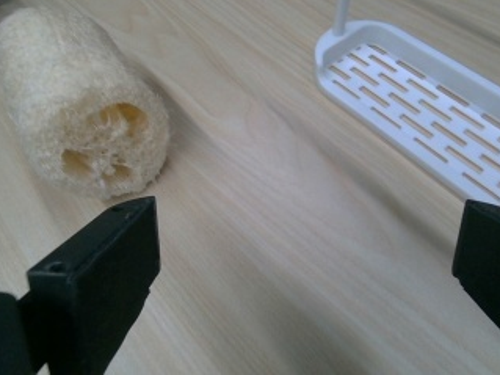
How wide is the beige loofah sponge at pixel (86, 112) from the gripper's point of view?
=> 5.7 centimetres.
